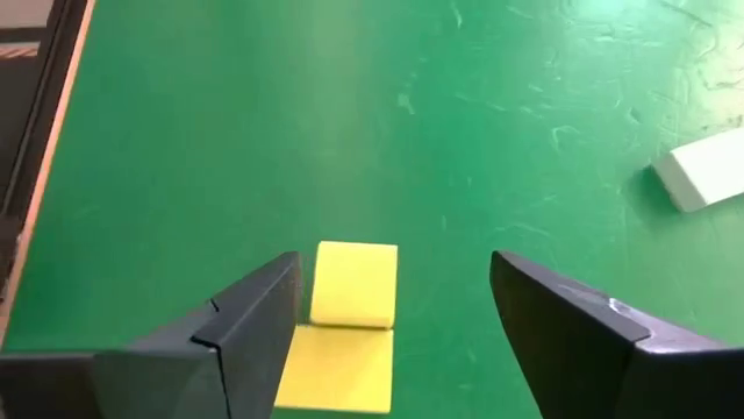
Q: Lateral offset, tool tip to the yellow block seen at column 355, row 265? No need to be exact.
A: Left by 16 millimeters
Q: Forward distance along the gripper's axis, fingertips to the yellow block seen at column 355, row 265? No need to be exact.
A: 24 millimeters
